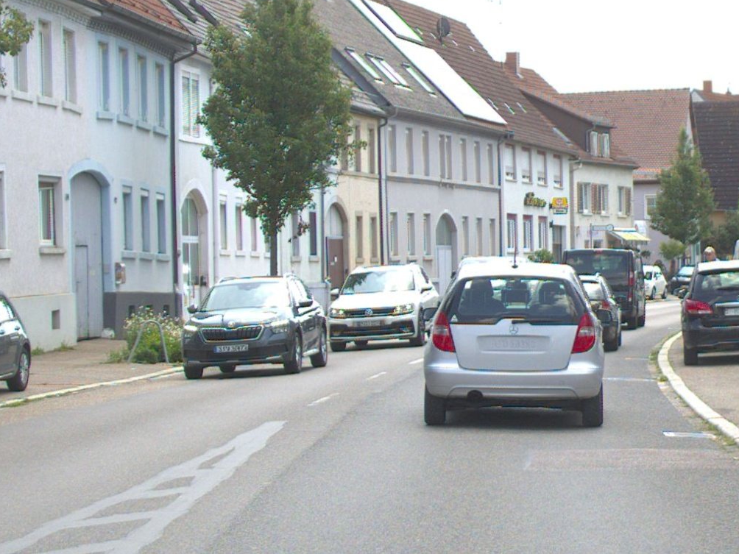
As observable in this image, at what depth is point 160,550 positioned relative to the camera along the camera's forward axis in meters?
13.4

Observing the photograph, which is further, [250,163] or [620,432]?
[250,163]

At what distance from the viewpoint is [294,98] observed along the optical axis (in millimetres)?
55329

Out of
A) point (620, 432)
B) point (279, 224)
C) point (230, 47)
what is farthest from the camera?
point (279, 224)

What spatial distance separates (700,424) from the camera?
23.8 meters

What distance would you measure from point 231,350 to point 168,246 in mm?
17506

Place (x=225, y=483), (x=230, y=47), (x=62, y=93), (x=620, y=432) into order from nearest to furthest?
1. (x=225, y=483)
2. (x=620, y=432)
3. (x=62, y=93)
4. (x=230, y=47)

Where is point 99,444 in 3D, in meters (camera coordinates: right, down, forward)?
(-2.36, 1.46, 22.20)

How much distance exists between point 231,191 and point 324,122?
8563mm

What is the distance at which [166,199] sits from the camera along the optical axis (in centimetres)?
5545

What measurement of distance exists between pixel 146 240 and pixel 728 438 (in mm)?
32976

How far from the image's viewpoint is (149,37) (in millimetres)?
54425

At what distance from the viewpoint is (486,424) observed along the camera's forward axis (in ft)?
76.5

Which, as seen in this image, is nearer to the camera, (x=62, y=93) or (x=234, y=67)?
(x=62, y=93)

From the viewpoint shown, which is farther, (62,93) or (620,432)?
(62,93)

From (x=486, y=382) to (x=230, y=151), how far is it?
39311mm

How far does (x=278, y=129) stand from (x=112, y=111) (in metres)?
4.58

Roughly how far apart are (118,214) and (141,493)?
116 feet

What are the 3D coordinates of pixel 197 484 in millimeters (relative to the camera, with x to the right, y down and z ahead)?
(-1197, 1438, 17623)

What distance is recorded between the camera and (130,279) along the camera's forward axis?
173 feet

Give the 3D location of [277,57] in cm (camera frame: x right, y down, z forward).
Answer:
(-199, -468, 5442)

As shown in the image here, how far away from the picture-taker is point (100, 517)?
15.6 metres

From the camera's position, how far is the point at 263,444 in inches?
839
